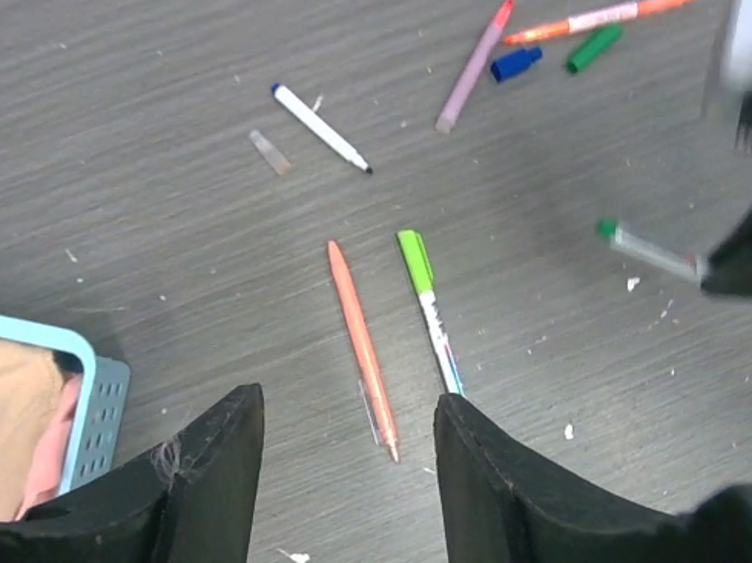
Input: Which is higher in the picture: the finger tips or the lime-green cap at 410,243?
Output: In the picture, the lime-green cap at 410,243 appears higher than the finger tips.
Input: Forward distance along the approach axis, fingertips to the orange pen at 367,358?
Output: Approx. 5.7 in.
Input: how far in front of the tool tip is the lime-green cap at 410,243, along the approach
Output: 8.0 in more.
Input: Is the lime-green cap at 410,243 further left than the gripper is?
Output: No
